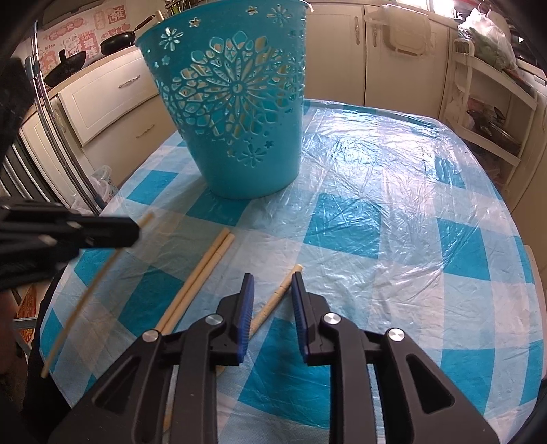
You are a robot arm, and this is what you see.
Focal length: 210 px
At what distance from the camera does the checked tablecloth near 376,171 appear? Close to 187 millimeters.
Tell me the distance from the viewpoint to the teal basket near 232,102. 110 millimeters or so.
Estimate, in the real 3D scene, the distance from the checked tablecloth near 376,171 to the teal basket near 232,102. About 150 millimeters.
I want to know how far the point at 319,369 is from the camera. Approximately 92 millimeters.
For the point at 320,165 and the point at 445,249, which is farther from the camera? The point at 320,165 is further away.
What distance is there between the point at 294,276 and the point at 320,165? About 128 millimeters, straight-line.
